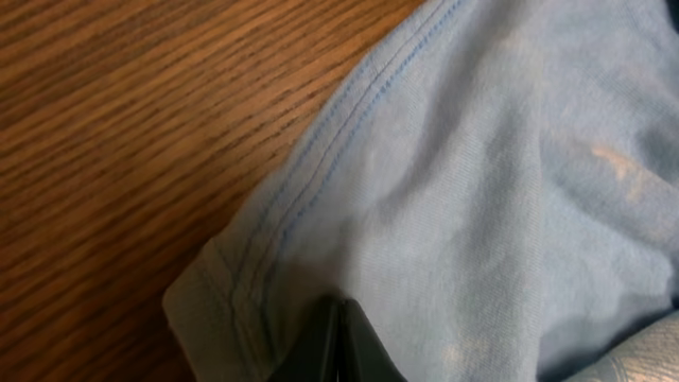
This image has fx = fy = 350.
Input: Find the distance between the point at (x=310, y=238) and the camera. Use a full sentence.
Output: The photo places the point at (x=310, y=238) at a depth of 0.100 m.
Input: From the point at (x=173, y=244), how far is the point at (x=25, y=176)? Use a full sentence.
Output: From the point at (x=173, y=244) to the point at (x=25, y=176) it is 0.042 m.
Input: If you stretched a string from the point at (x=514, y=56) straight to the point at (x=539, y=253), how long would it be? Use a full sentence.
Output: Between the point at (x=514, y=56) and the point at (x=539, y=253), the distance is 0.064 m.
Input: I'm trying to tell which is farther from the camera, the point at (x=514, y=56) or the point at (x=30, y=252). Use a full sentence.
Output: From the camera's viewpoint, the farther of the point at (x=514, y=56) and the point at (x=30, y=252) is the point at (x=514, y=56).
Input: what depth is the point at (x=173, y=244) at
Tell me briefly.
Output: The depth of the point at (x=173, y=244) is 0.095 m.
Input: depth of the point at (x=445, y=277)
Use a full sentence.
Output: The photo places the point at (x=445, y=277) at a depth of 0.106 m.
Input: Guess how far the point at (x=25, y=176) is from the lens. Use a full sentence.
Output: The camera sees the point at (x=25, y=176) at a depth of 0.090 m.
